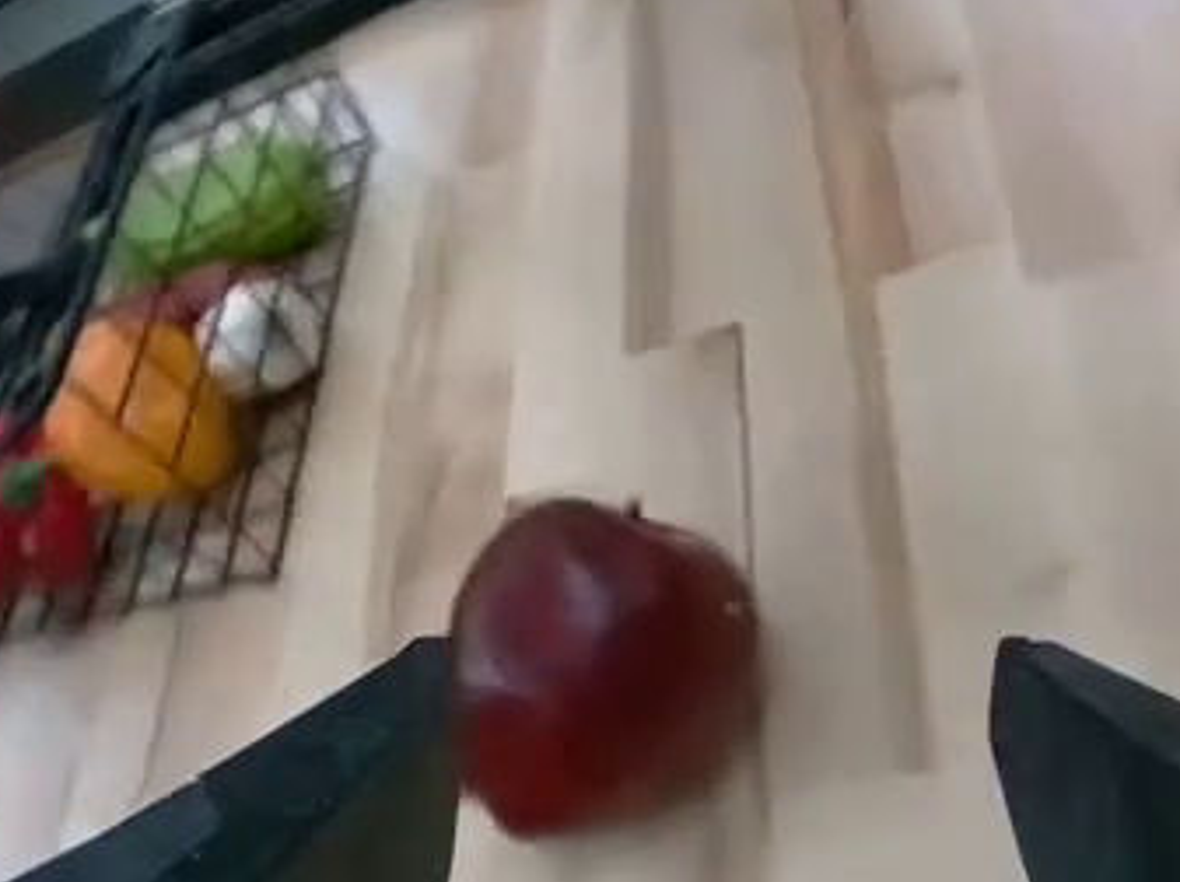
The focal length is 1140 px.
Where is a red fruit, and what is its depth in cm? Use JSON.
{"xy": [600, 617], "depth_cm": 25.2}
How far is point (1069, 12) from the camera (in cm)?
36.7
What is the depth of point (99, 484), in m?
0.424
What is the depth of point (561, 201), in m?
0.442
